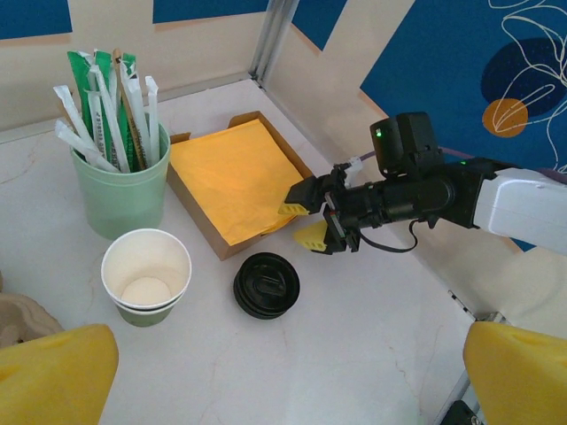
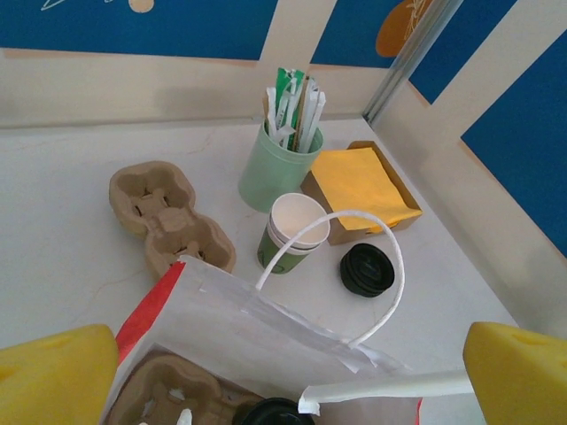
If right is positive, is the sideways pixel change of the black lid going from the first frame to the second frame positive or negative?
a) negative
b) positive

b)

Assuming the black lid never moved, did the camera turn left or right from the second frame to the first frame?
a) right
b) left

a)

